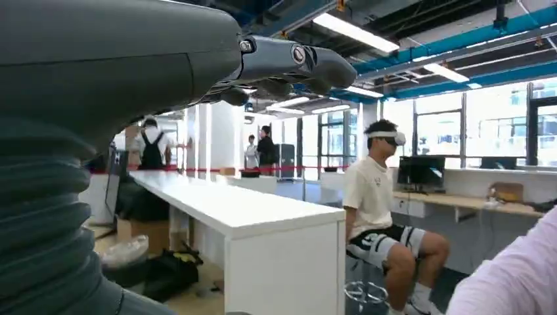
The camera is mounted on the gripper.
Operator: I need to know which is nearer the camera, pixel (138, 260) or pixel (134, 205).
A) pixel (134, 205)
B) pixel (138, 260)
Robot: B) pixel (138, 260)
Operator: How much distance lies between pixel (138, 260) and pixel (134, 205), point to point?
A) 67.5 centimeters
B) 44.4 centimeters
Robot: B) 44.4 centimeters
